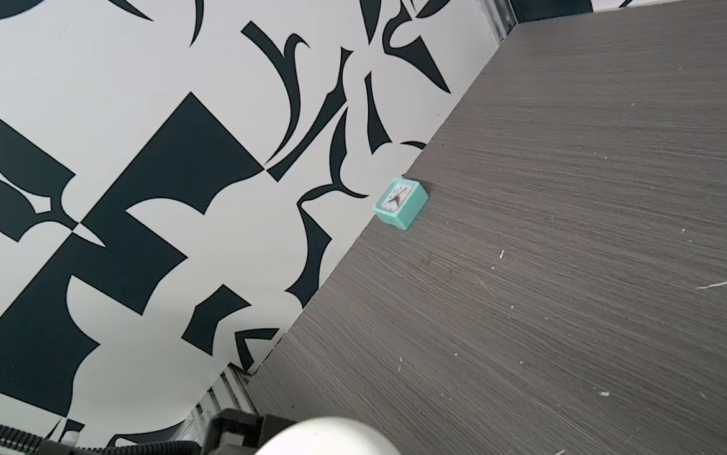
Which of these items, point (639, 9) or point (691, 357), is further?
point (639, 9)

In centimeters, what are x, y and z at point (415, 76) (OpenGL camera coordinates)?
(8.6, 23.5, -73.7)

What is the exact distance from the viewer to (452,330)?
0.447m

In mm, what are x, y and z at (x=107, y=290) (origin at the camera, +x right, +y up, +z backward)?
(-341, -81, -548)

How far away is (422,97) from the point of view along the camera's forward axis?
754 mm

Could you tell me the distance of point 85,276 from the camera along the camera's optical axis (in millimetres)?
530

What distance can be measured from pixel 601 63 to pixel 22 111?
27.06 inches

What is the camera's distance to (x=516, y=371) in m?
0.377

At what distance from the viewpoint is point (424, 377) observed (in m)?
0.431

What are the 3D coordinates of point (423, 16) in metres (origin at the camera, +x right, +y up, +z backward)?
(0.096, 0.317, -0.721)

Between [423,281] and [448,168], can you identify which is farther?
[448,168]

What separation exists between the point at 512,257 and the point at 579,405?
0.168 metres

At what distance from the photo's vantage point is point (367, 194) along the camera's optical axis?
73.7 cm

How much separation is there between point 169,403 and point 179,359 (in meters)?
0.071

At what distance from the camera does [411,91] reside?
740 millimetres

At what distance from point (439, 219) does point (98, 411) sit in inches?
21.41

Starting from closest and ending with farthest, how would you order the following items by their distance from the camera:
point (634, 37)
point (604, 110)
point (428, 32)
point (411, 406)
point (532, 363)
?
point (532, 363)
point (411, 406)
point (604, 110)
point (634, 37)
point (428, 32)

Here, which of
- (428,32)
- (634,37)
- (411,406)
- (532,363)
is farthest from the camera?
(428,32)

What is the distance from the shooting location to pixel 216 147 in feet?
1.928

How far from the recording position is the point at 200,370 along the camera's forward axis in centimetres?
64.1

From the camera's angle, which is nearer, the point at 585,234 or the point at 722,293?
the point at 722,293

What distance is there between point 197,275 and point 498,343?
16.98 inches

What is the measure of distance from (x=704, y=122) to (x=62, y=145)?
684mm
